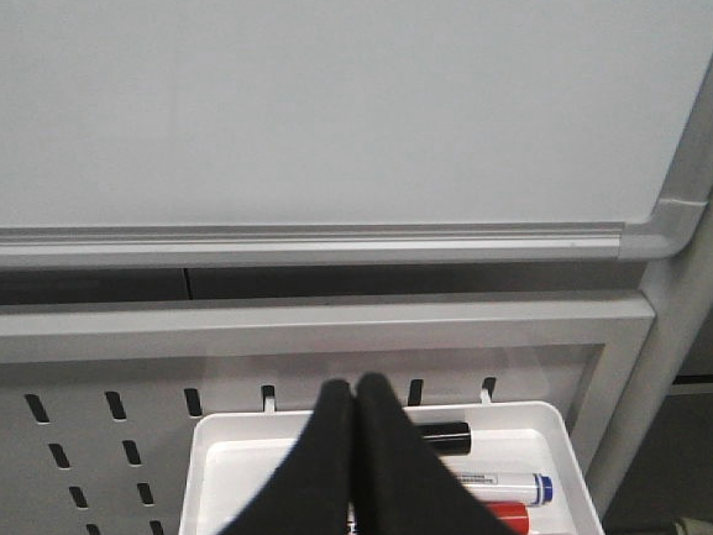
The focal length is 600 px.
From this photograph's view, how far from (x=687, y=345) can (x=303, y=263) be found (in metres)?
0.195

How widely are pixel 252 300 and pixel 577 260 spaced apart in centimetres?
15.2

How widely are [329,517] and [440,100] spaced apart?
7.15 inches

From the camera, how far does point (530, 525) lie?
0.313 metres

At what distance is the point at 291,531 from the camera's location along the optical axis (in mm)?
67

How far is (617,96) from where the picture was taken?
0.757 feet

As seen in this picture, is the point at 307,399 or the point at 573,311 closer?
the point at 573,311

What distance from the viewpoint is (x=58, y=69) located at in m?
0.205

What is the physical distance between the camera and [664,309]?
301mm

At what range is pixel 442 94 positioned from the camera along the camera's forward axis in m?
0.222

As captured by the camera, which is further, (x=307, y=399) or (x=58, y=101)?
(x=307, y=399)

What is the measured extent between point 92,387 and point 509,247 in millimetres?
219

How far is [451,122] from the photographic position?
9.06 inches

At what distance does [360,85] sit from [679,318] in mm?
195

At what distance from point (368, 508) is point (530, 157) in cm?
19.2

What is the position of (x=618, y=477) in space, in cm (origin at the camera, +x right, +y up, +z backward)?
(16.2, -13.0, -37.9)

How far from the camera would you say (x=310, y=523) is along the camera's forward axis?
6.9 cm

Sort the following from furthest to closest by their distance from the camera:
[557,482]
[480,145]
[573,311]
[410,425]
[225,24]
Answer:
1. [557,482]
2. [573,311]
3. [480,145]
4. [225,24]
5. [410,425]

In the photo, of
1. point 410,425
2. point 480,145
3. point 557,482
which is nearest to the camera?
point 410,425

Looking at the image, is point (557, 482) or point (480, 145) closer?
point (480, 145)

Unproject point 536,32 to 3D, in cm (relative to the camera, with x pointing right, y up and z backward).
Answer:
(6.4, 8.3, -21.3)

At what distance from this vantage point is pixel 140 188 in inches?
9.28

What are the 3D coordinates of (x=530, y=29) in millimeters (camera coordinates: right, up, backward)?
(61, 84, -212)
